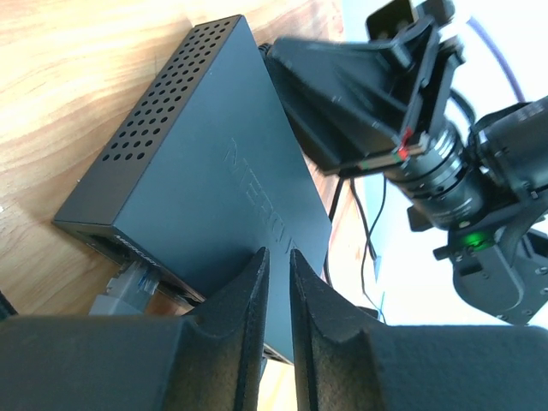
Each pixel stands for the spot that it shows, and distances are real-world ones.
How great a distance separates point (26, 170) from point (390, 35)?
0.265m

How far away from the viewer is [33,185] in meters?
0.088

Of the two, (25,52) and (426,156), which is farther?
(426,156)

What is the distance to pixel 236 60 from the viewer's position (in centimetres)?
13.3

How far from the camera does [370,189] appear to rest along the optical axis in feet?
1.773

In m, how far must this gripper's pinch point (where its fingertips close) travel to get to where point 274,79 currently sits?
0.090

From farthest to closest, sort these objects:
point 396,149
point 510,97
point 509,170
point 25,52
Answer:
point 510,97
point 509,170
point 396,149
point 25,52

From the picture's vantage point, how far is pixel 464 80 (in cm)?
39.1

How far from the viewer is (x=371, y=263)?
20.96 inches

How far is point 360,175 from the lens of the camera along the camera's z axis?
0.703 feet

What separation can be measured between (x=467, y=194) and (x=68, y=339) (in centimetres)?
26.2

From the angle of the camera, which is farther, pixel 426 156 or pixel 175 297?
pixel 426 156

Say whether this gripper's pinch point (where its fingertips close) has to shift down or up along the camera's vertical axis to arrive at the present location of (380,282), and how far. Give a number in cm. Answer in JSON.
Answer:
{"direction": "down", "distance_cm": 12.0}

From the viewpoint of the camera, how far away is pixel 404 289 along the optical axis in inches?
27.06

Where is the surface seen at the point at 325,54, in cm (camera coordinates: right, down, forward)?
(2.3, -7.8, 16.8)

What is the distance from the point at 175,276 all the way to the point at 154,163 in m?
0.037

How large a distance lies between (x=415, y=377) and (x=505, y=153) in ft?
0.788

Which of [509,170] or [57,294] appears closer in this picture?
[57,294]

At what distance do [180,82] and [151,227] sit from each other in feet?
0.174

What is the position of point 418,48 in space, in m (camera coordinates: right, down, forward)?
(0.085, -0.098, 0.204)

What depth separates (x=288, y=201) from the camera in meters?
0.183

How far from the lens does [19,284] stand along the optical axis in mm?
86

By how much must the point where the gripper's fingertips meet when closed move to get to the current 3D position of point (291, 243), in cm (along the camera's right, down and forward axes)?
(0.8, -0.1, 3.8)

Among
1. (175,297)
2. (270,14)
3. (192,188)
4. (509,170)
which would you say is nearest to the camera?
(192,188)

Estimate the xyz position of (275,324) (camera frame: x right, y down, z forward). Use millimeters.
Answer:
(-2, 58, 167)

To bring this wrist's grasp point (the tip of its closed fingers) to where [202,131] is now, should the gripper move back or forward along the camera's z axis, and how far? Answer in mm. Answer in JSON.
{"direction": "back", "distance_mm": 33}

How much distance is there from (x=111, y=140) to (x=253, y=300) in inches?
2.69
